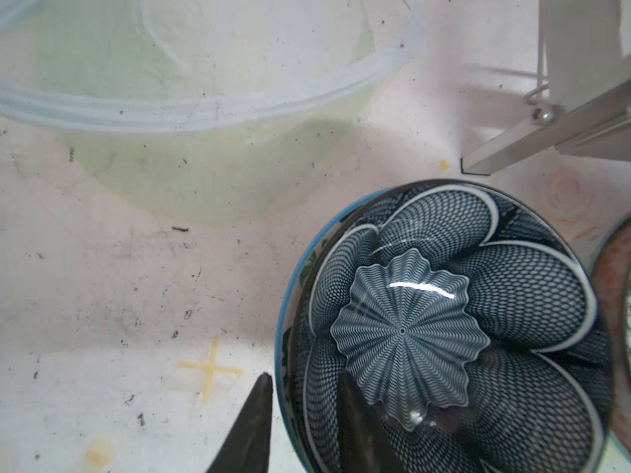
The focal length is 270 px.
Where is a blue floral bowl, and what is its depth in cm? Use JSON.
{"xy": [439, 299], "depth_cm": 12.7}
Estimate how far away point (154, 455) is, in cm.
13.8
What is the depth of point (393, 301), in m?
0.13
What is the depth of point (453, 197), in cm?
10.3
